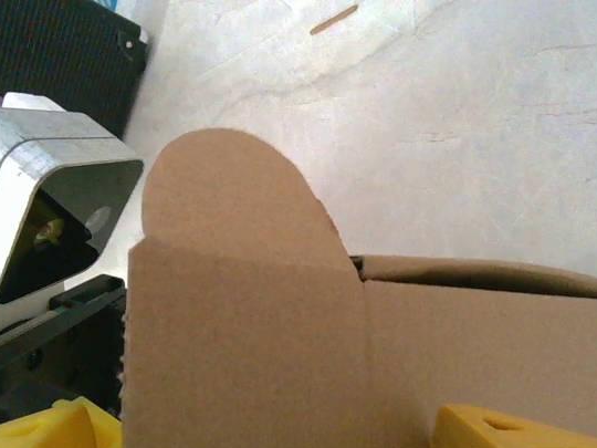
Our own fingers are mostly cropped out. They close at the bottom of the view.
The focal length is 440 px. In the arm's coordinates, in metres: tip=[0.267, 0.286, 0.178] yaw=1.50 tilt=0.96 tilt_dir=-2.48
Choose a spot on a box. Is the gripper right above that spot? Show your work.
Box: pixel (292, 370)
Spot straight below the gripper: (500, 384)
Gap right in the image: about 0.014 m, ignoring height (the point only appears left of the landing spot because of the viewpoint)
Gap up in the image: about 0.013 m
Image right, in the arm's axes = (cos(yaw), sin(yaw)) = (cos(1.50), sin(1.50)) = (0.071, 0.997)
Image up, in the arm's axes = (-sin(yaw), cos(yaw)) = (-0.997, 0.071)
Move = gap right * image right + gap up * image up = 0.014 * (0.071, 0.997) + 0.013 * (-0.997, 0.071) = (-0.012, 0.015) m
Goal = tip + move = (0.267, 0.286) + (-0.012, 0.015) = (0.255, 0.301) m
Distance to move = sqrt((-0.012)^2 + 0.015^2) = 0.019 m
Lined up (within 0.02 m)? 0.019 < 0.02, so yes
